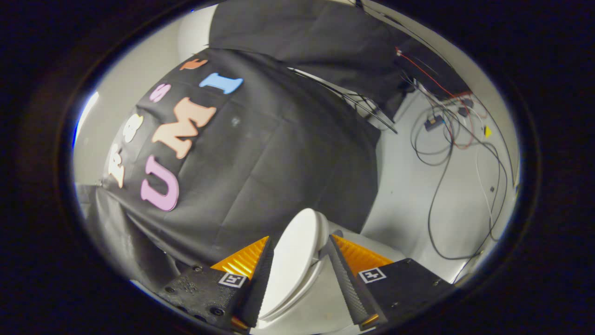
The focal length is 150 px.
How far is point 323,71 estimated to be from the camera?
70.0 cm

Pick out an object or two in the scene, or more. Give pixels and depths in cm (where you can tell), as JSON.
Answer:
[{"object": "pale floor", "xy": [404, 200], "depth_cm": 41.9}, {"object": "white seat", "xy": [312, 282]}, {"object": "white toilet lid", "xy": [293, 265]}, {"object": "black cloth wall", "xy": [260, 158], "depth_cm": 64.5}]

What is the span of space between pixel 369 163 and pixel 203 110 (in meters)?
0.973

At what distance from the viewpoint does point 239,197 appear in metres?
0.618

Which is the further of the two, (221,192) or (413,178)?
(221,192)

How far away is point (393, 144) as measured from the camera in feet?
2.086

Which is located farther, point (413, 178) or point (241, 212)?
point (241, 212)

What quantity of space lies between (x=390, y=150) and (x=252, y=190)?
2.274ft

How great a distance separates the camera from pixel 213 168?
62.5 centimetres

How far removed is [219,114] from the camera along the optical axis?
2.150 feet

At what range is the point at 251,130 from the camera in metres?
0.661

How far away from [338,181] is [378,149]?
0.349 m

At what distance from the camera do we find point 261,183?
2.073ft

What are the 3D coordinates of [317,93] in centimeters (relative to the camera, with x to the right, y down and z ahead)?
(8.7, -50.0, 73.9)

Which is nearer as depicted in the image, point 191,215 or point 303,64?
point 191,215

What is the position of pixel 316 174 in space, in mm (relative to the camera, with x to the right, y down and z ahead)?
(66, 17, 661)

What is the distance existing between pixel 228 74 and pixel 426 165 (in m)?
1.193

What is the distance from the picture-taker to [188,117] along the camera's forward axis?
0.636 metres
